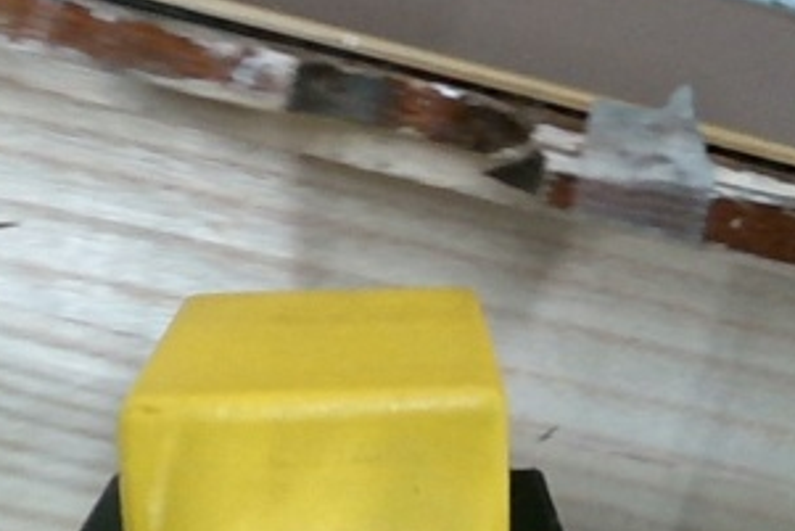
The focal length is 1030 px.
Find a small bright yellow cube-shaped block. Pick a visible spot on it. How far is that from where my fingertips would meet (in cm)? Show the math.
Where the fingertips would meet: at (327, 519), depth ≈ 16.4 cm
Small bright yellow cube-shaped block: at (315, 474), depth ≈ 12.7 cm
Ahead = object depth - fingertip depth = 12.7 - 16.4 = -3.7 cm
Right of the fingertips ≈ 0.1 cm
Down from the fingertips ≈ -1.9 cm
Straight-line distance = √(ahead² + right² + down²) = √((-3.7)² + 0.1² + (-1.9)²) = 4.2 cm
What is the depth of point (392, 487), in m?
0.13
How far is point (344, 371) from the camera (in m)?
0.13
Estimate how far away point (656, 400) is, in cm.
22.5
